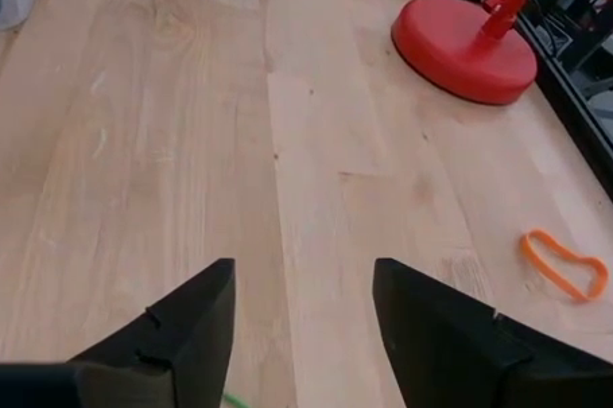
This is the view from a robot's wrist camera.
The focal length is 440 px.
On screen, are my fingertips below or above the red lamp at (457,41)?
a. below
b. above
a
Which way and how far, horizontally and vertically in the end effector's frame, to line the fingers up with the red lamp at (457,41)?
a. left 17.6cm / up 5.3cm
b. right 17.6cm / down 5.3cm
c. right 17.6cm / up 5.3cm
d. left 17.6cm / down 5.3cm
c
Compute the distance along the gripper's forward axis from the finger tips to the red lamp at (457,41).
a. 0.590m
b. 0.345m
b
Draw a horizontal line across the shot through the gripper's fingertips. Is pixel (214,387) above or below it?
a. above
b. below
b
